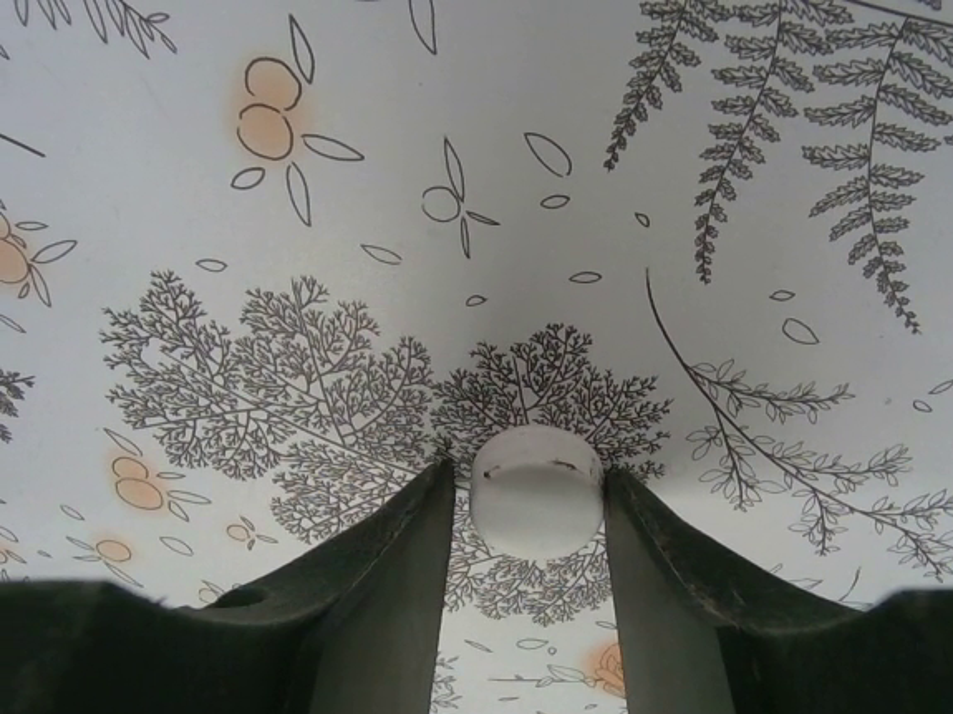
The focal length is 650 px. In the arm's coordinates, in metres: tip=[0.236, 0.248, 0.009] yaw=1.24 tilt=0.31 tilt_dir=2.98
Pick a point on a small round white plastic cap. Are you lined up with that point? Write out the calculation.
Small round white plastic cap: pixel (536, 472)
Spot straight below the gripper: (525, 478)
Gap right in the picture ≈ 0.003 m
Gap up in the picture ≈ 0.010 m
Picture right, in the arm's axes = (cos(yaw), sin(yaw)) = (cos(1.24), sin(1.24)) = (0.325, 0.946)
Picture up, in the arm's axes = (-sin(yaw), cos(yaw)) = (-0.946, 0.325)
Move = gap right × picture right + gap up × picture up = 0.003 × (0.325, 0.946) + 0.010 × (-0.946, 0.325) = (-0.008, 0.006) m
Goal = tip + move = (0.236, 0.248) + (-0.008, 0.006) = (0.228, 0.254) m
Distance to move = √((-0.008)² + 0.006²) = 0.010 m
Lined up (within 0.02 m)? 0.010 < 0.02, so yes
